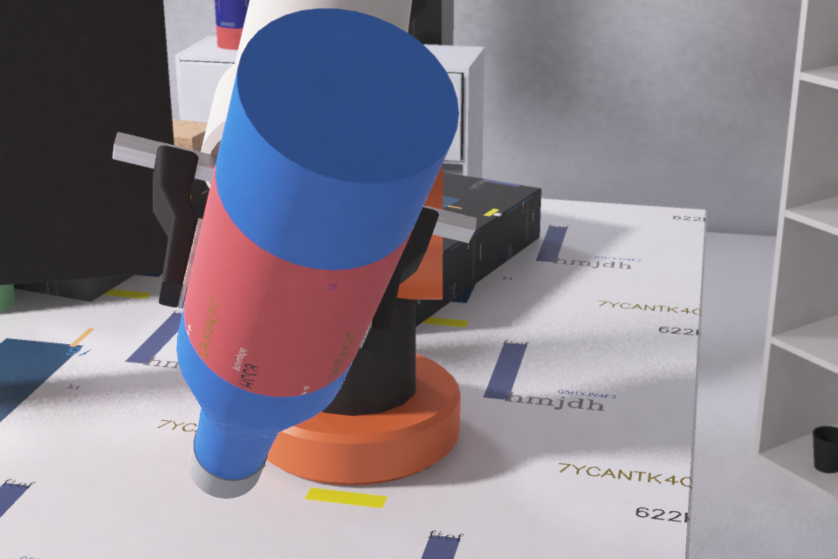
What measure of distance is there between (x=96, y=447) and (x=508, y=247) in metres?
0.438

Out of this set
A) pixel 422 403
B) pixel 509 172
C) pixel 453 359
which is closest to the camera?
pixel 422 403

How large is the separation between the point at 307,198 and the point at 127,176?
1.911 ft

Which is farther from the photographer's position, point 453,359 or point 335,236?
point 453,359

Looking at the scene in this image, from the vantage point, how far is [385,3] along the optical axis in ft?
1.619

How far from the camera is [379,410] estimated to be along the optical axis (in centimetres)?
80.9

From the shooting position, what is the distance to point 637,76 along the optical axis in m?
3.844

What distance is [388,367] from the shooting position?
0.803 metres

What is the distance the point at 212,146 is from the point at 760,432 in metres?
2.376

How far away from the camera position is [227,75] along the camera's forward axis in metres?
0.469

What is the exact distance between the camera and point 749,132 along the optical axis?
383.8 cm

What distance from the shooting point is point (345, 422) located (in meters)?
0.799

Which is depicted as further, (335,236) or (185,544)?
(185,544)

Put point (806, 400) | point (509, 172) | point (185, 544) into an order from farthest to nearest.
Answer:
point (509, 172) > point (806, 400) > point (185, 544)

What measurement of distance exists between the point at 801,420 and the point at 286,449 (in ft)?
7.034

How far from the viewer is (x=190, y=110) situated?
240.8 cm

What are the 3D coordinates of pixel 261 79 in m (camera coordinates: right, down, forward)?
(-0.041, -0.052, 0.337)

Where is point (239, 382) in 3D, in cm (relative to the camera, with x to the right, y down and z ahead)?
(-5.7, 3.3, 41.4)

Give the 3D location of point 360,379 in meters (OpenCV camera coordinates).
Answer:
(-0.036, 0.061, 0.799)

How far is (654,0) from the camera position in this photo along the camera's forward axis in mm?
3754

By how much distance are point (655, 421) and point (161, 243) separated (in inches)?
14.25

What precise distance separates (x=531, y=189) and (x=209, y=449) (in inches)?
28.63
